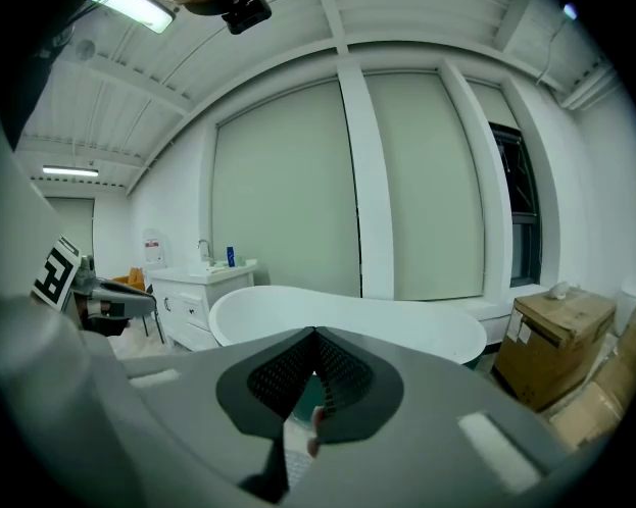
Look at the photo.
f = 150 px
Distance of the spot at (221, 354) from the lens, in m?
0.063
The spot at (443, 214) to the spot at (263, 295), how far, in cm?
131.1
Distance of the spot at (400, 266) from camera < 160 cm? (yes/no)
yes
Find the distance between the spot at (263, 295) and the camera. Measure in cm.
90.6
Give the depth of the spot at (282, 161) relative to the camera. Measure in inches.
45.4
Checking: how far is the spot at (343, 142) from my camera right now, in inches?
39.4
